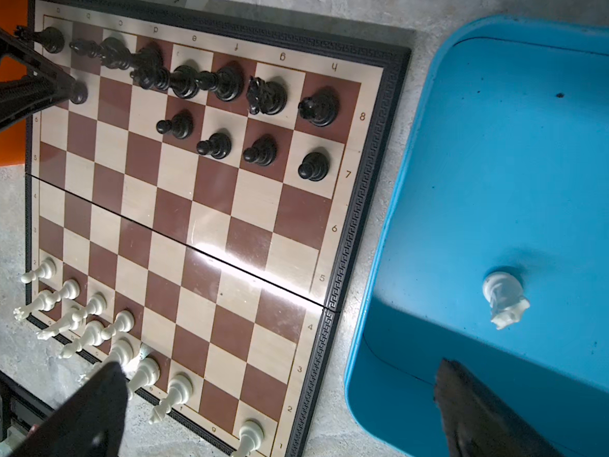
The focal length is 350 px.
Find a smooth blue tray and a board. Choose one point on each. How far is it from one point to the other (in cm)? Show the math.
Smooth blue tray: pixel (567, 119), depth ≈ 16.6 cm
Board: pixel (211, 245), depth ≈ 24.0 cm
Gap in the image plane ≈ 19.5 cm
Depth gap = 24.0 - 16.6 = 7.4 cm
Distance = √(gap in the image plane² + depth gap²) = √(19.5² + 7.4²) = 20.9 cm
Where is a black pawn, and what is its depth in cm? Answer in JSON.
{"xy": [312, 169], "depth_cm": 18.6}
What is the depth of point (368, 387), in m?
0.193
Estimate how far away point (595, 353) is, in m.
0.176
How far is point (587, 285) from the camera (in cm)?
17.3
